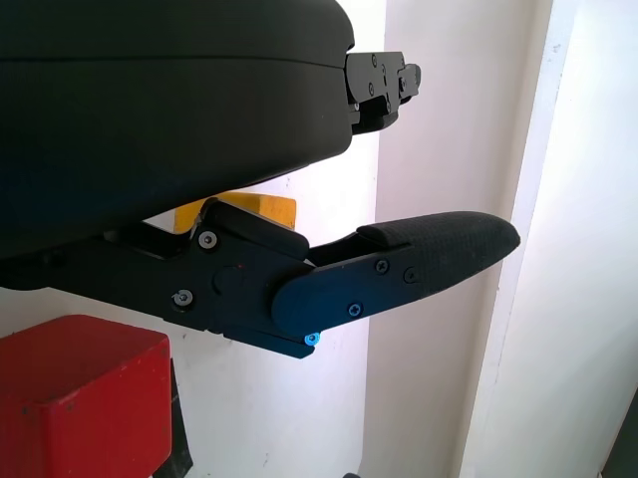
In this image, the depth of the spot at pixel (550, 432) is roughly 0.68 m.
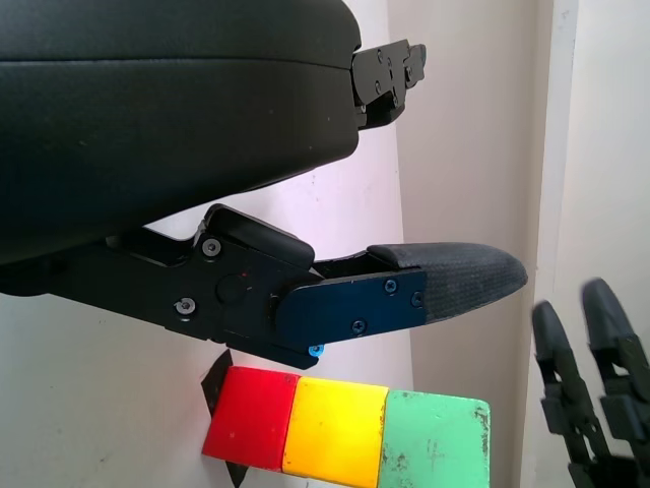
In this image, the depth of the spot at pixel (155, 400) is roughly 0.18 m.
